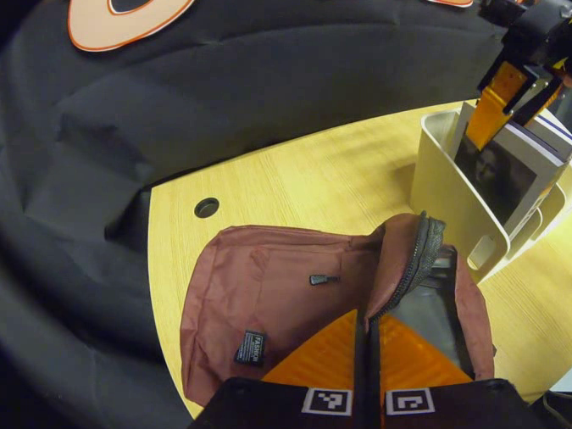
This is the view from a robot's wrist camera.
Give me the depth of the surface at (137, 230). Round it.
59 centimeters
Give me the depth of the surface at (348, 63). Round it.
46 centimeters
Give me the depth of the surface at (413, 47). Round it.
44 centimeters
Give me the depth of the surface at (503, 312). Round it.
29 centimeters
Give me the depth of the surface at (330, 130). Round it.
66 centimeters
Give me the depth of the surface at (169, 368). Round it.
35 centimeters
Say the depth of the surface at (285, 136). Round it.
62 centimeters
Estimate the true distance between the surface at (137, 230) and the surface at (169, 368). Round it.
37 centimeters
